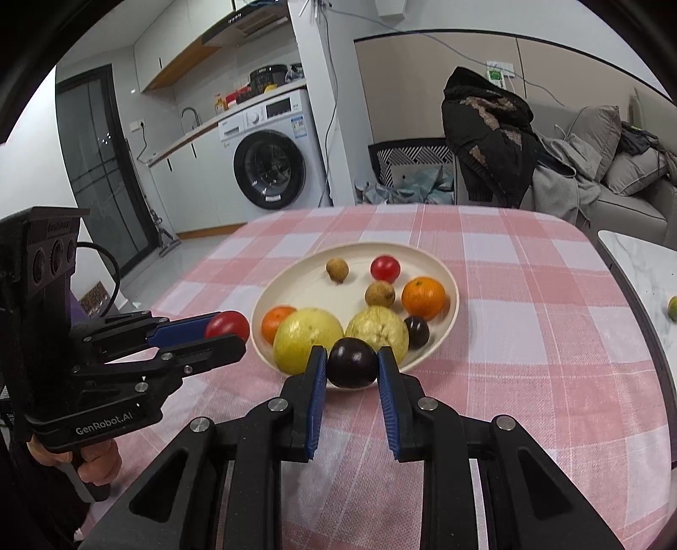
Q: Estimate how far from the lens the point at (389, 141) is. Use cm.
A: 146.7
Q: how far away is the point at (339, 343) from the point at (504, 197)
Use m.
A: 0.898
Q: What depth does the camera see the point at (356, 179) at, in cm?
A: 131.6
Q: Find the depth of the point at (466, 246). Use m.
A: 0.319
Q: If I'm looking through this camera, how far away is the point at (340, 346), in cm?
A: 11.5
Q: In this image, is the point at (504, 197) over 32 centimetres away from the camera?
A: yes
